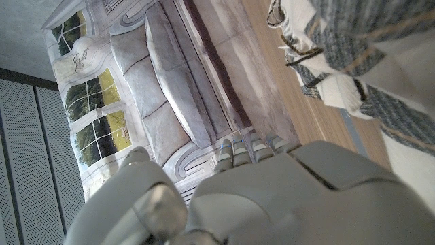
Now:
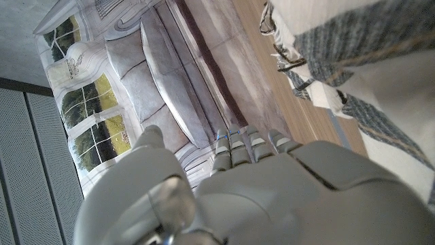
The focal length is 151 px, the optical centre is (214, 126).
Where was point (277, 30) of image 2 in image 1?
[286, 19]
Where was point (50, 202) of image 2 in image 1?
[54, 195]
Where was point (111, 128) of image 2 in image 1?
[112, 124]
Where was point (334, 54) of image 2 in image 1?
[366, 19]
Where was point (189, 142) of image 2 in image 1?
[190, 141]
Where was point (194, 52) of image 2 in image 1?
[199, 48]
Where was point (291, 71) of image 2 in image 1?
[301, 64]
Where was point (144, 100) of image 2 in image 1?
[146, 96]
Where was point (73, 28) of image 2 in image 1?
[80, 22]
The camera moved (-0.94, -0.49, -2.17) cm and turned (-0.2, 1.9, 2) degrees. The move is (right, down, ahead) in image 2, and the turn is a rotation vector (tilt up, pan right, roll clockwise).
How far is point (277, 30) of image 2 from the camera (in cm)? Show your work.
In image 1: (286, 19)
Lens distortion: small, but non-square pixels can throw off triangulation
Depth ≈ 24.0 cm
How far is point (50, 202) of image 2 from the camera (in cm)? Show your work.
In image 1: (54, 195)
Lens distortion: small, but non-square pixels can throw off triangulation
Depth ≈ 104.5 cm
